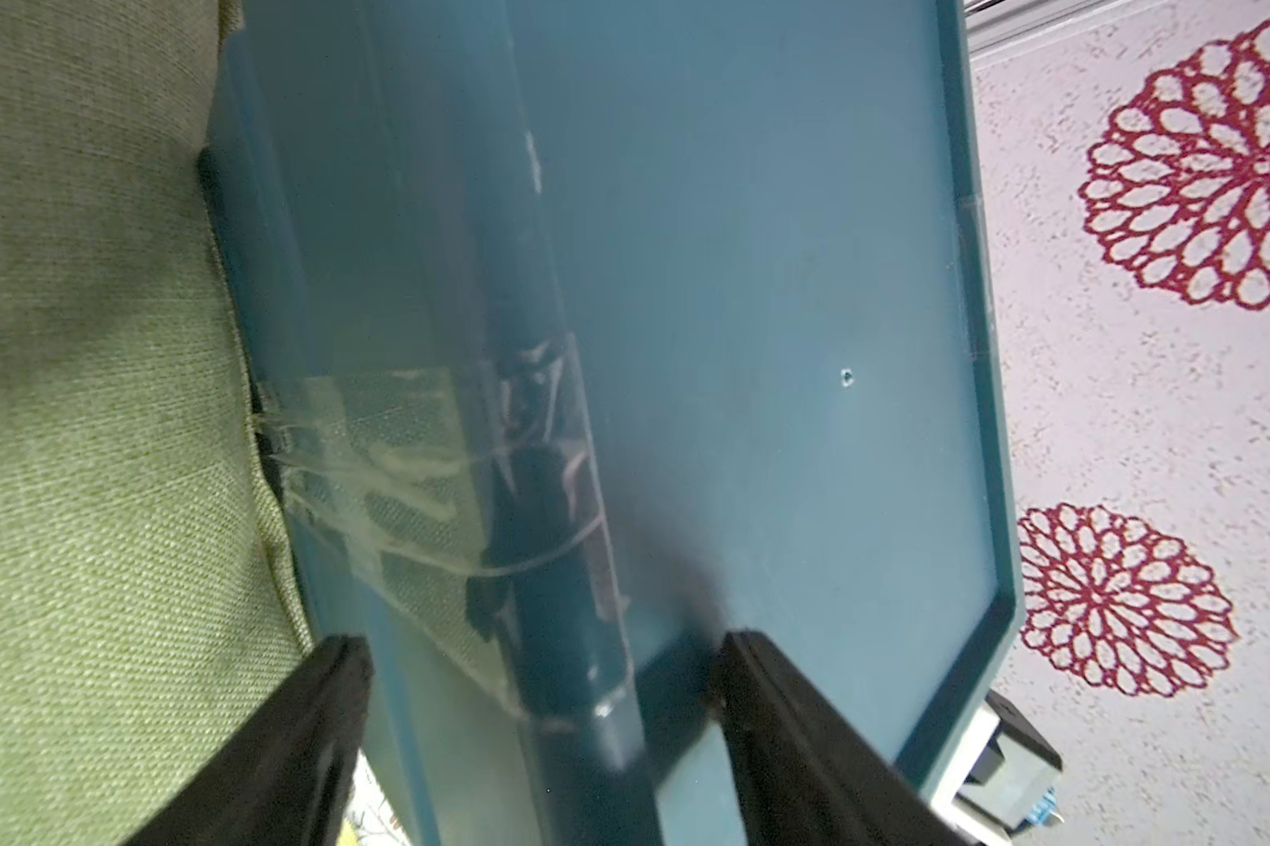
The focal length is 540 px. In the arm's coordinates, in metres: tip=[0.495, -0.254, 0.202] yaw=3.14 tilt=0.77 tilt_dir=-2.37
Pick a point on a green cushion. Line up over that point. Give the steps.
Green cushion: at (59, 624)
Where the gripper would land: (556, 662)
Gap right in the image: about -0.076 m
Gap up in the image: about -0.004 m
Image right, in the arm's axes = (cos(yaw), sin(yaw)) = (cos(3.14), sin(3.14)) = (-1.000, 0.002)
Image up, in the arm's axes = (-sin(yaw), cos(yaw)) = (-0.002, -1.000)
Move = gap right * image right + gap up * image up = -0.076 * (-1.000, 0.002) + (-0.004) * (-0.002, -1.000) = (0.076, 0.004) m
Target = tip + move = (0.495, -0.254) + (0.076, 0.004) = (0.571, -0.250) m
Length of the move = sqrt(0.076^2 + 0.004^2) = 0.076 m
Lined up before the move (within 0.02 m)? 0.076 >= 0.02, so no
